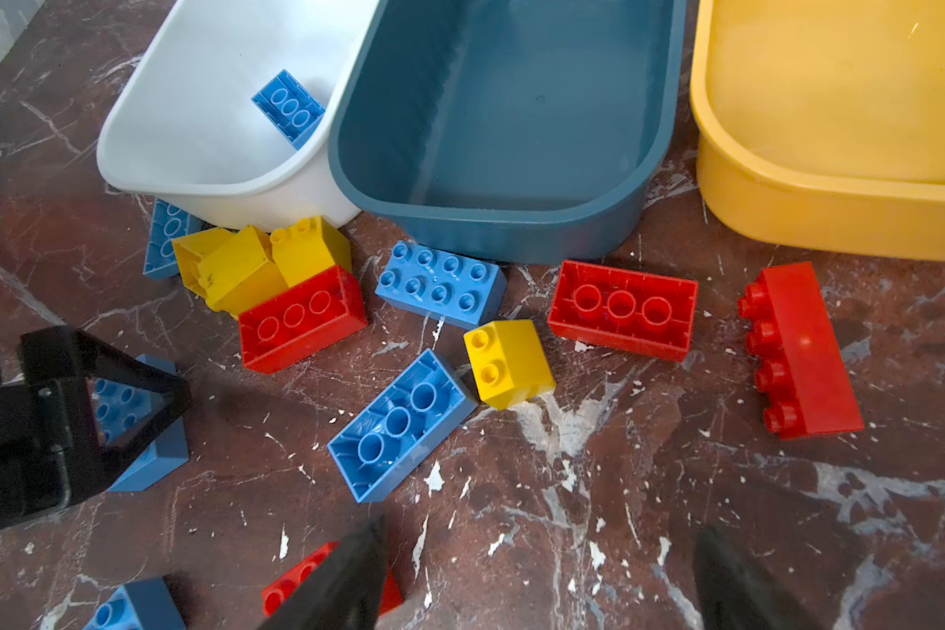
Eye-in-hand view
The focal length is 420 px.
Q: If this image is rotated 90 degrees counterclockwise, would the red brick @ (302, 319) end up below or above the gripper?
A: Below
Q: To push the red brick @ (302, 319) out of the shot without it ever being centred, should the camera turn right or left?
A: Right
